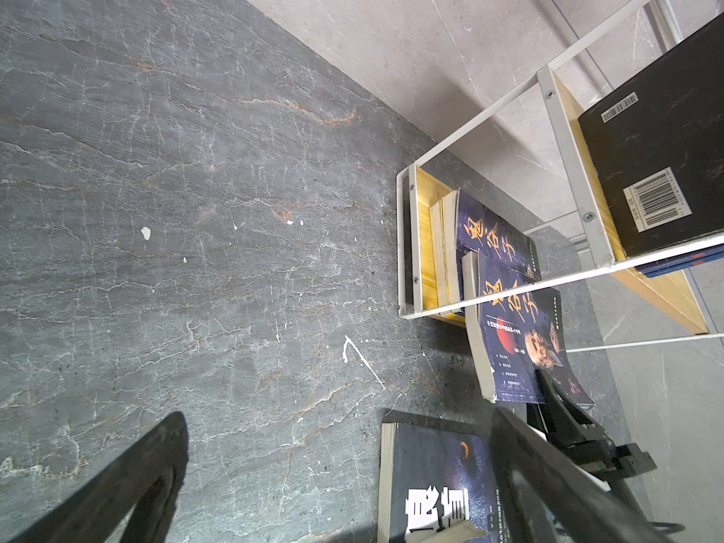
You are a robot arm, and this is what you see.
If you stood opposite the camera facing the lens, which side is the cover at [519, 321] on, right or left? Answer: Left.
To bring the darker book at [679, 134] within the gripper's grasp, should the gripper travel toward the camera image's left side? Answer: No.
